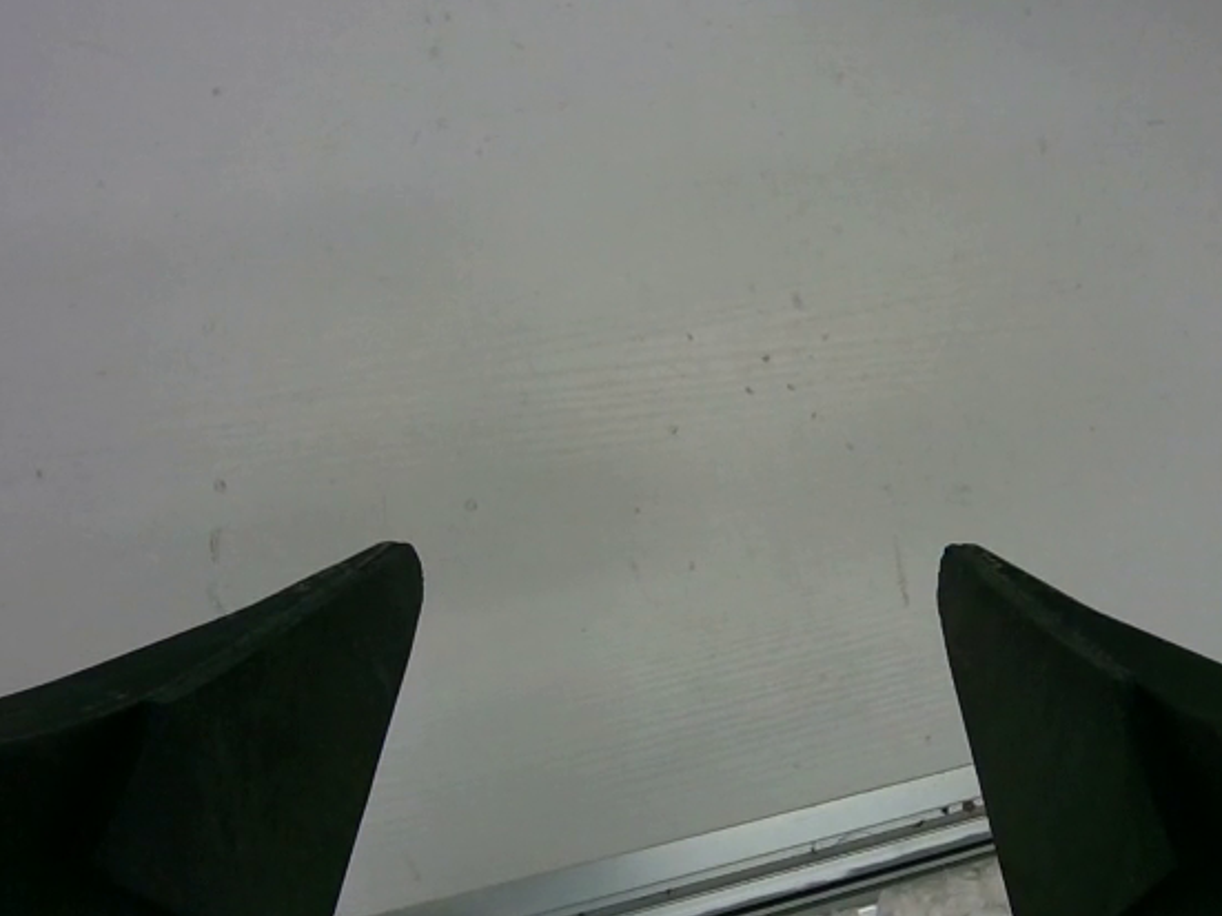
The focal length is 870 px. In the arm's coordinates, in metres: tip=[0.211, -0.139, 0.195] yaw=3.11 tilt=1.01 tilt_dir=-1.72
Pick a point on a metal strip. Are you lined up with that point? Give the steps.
Metal strip: at (662, 877)
Where the gripper would land if lowered straight down: (603, 565)
Gap right in the image: about 0.025 m
Gap up in the image: about -0.123 m
Image right, in the arm's axes = (cos(yaw), sin(yaw)) = (cos(3.11), sin(3.11)) = (-1.000, 0.032)
Image up, in the arm's axes = (-sin(yaw), cos(yaw)) = (-0.032, -1.000)
Move = gap right * image right + gap up * image up = 0.025 * (-1.000, 0.032) + (-0.123) * (-0.032, -1.000) = (-0.021, 0.124) m
Target = tip + move = (0.211, -0.139) + (-0.021, 0.124) = (0.190, -0.015) m
Distance to move = sqrt((-0.021)^2 + 0.124^2) = 0.126 m
Lined up (within 0.02 m)? 0.126 >= 0.02, so no
